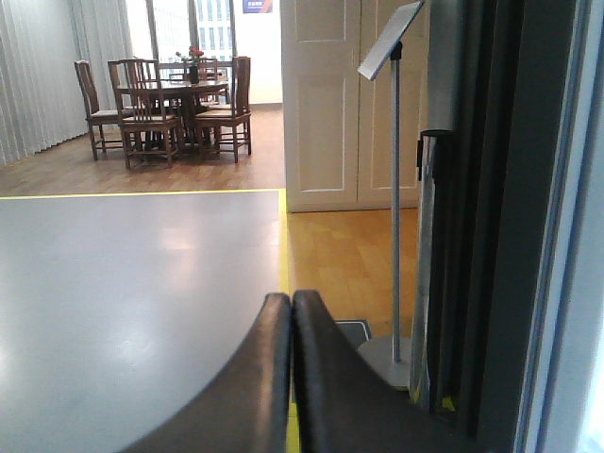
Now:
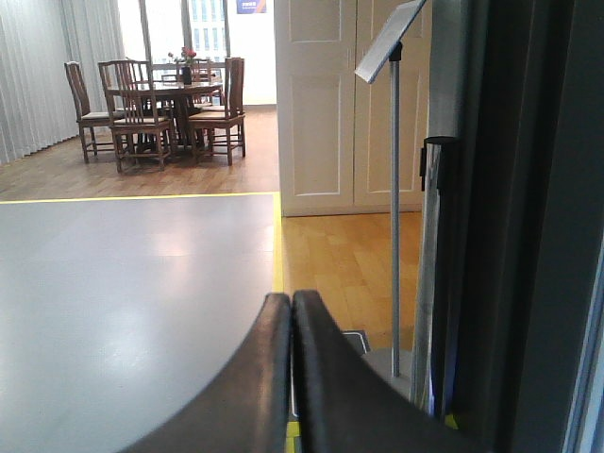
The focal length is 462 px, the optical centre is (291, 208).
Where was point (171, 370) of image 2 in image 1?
[181, 355]
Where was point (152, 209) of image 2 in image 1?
[160, 205]
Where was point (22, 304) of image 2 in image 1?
[36, 294]
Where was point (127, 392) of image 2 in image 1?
[139, 375]
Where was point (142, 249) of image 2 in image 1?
[152, 243]
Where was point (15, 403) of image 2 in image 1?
[33, 385]
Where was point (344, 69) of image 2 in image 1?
[349, 68]
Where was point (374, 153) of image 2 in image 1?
[377, 150]
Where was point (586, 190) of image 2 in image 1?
[540, 162]
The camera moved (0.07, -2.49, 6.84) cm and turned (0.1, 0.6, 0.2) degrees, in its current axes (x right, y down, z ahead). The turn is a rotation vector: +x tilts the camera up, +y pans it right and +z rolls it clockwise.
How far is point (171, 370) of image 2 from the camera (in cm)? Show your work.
Match in image 1: (181, 355)
Lens distortion: small
Corrected for the turn = (181, 355) rotated by (-0.1, -0.6, -0.2) degrees = (176, 357)
Disparity in y = 357 - 370 = -13 px
Pixels from centre = 357 - 208 = 149 px
Depth = (focal length * move down - pixels from centre * move ahead) / disparity = (462 * (-2.49) - 149 * 6.84) / (-13) = (-1150.38 - 1019.16) / (-13) = -2169.54 / (-13) = 166.9 cm
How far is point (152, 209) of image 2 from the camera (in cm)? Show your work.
Match in image 1: (160, 205)
Lens distortion: small
Corrected for the turn = (160, 205) rotated by (-0.1, -0.6, -0.2) degrees = (155, 206)
Disparity in x = 155 - 152 = 3 px, too small to triangulate
Depth ≈ 339.0 cm
